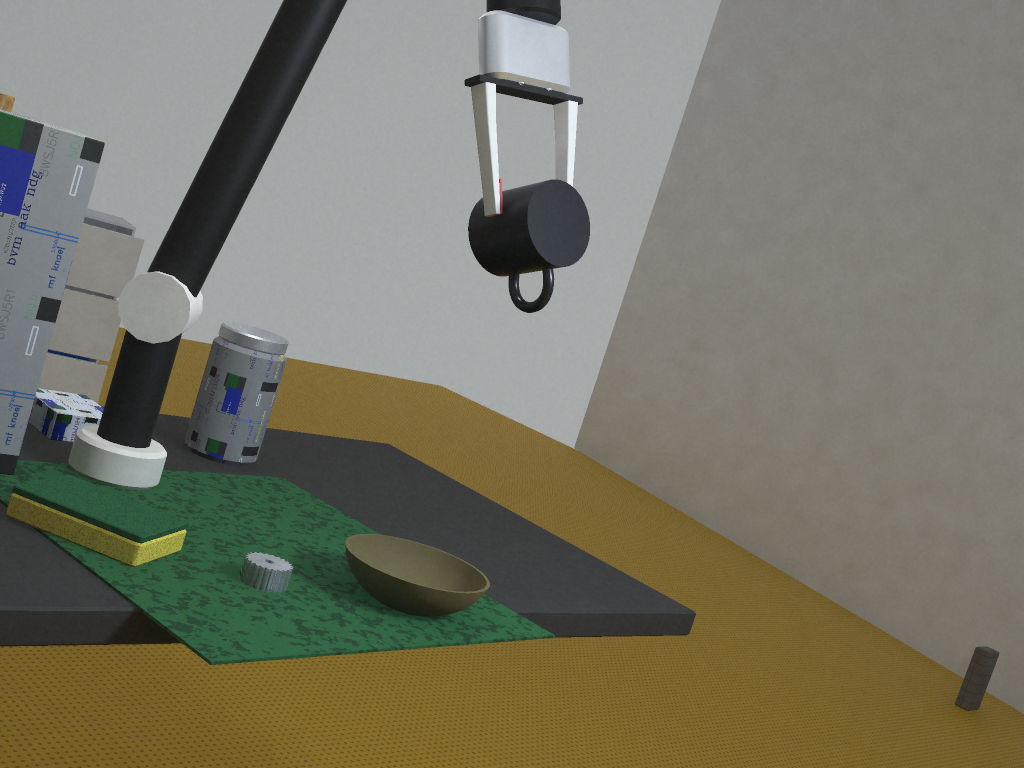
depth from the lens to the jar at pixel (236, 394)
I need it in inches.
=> Approximately 52.0 inches.
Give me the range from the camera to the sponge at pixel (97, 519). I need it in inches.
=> I'd say 37.2 inches.
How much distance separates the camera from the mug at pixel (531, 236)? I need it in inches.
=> It's roughly 43.3 inches from the lens.
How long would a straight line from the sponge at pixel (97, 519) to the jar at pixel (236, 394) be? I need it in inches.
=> approx 15.2 inches
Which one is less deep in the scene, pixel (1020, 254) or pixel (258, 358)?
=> Pretty sure it's pixel (258, 358).
